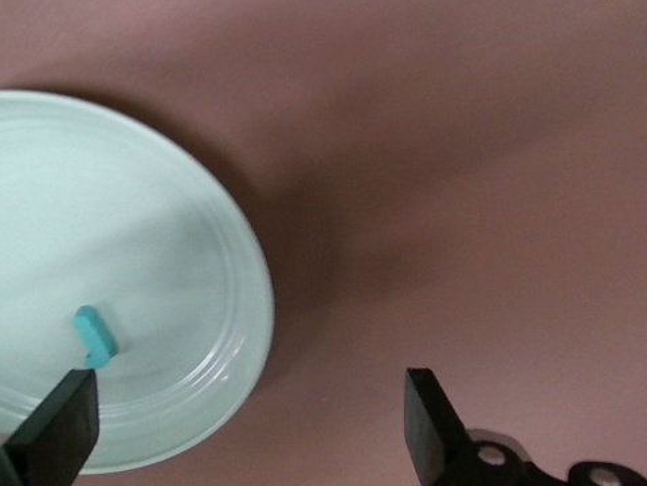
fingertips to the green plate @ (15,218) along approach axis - 7.2 cm
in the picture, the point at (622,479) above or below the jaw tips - below
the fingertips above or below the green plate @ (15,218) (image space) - below
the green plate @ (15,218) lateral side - left
